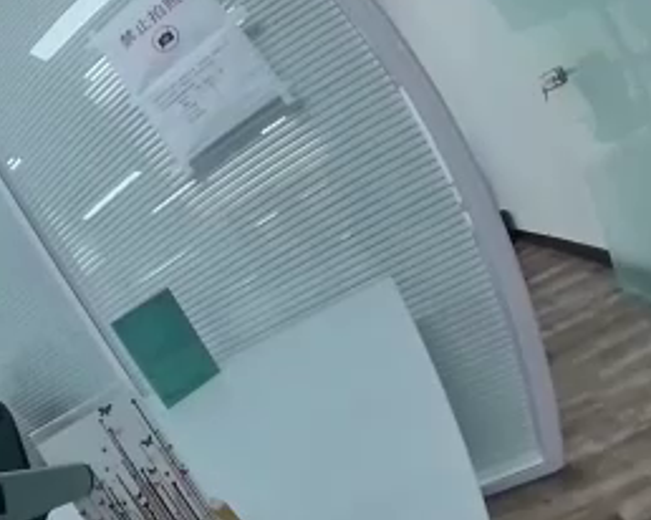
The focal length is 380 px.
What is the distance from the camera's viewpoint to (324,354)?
66.9cm

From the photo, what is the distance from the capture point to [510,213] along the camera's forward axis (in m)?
3.097

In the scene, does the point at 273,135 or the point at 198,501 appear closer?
the point at 198,501

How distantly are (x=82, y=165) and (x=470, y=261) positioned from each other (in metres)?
1.082

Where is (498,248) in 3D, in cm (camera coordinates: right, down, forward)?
(42.2, -4.0, 98.7)

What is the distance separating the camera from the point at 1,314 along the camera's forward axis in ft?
3.476

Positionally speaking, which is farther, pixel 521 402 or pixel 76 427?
pixel 521 402

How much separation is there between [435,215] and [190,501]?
2.906 feet

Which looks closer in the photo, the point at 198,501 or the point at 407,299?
the point at 198,501

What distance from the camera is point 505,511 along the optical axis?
1.034 m

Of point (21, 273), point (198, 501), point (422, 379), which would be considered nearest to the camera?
point (198, 501)

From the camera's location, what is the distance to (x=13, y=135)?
980 mm

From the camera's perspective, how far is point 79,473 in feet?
0.612

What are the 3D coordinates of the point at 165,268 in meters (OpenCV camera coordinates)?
(-0.443, 0.009, 1.026)

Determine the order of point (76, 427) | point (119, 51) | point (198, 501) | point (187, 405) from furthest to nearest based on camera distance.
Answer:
point (119, 51) → point (187, 405) → point (198, 501) → point (76, 427)

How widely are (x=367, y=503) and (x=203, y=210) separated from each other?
879 mm

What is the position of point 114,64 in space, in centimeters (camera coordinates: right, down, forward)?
(-52.0, -57.4, 94.3)

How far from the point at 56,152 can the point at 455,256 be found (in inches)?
44.97

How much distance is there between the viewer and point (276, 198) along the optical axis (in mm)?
998

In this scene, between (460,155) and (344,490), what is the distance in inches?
33.28

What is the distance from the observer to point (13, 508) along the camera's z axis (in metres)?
0.136

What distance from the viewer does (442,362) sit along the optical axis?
3.411ft

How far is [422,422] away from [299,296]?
2.283 feet
